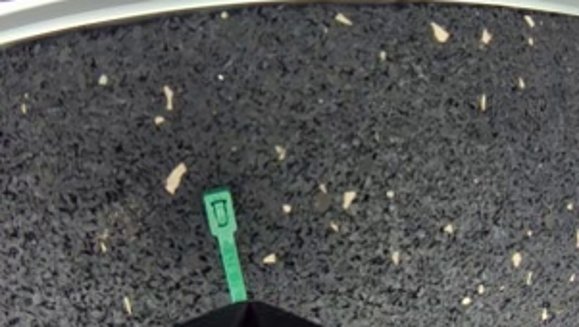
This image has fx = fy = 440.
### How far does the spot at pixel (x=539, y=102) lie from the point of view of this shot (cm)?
15.7

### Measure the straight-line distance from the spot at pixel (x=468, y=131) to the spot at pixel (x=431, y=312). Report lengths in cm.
6.7

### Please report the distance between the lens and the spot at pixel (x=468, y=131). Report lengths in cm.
15.1

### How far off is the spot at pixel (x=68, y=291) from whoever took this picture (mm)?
127

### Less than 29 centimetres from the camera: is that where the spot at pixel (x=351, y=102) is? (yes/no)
yes

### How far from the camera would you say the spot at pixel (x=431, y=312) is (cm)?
14.8

